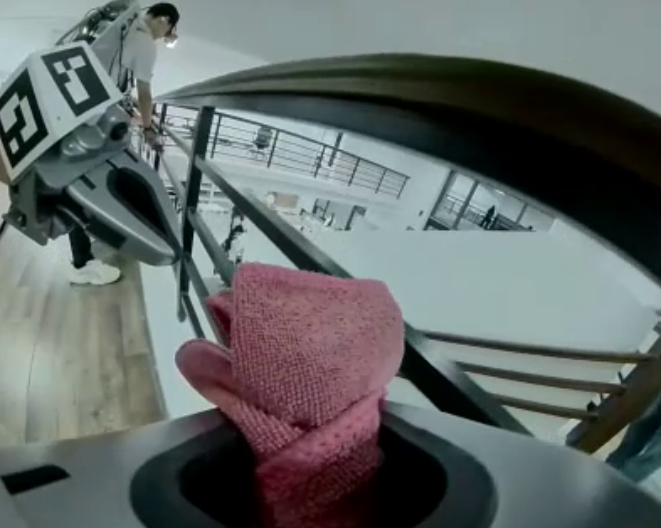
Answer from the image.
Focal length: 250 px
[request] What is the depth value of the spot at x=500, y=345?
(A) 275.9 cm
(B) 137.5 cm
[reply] (B)
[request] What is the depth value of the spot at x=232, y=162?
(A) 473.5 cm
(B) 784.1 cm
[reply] (A)
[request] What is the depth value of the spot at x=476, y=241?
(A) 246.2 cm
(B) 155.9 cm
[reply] (B)
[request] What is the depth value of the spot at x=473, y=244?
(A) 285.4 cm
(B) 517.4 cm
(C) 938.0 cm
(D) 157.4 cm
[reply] (D)
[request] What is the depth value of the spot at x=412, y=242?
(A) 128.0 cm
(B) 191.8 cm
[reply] (B)
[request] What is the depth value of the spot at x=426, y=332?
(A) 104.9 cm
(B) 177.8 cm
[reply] (B)
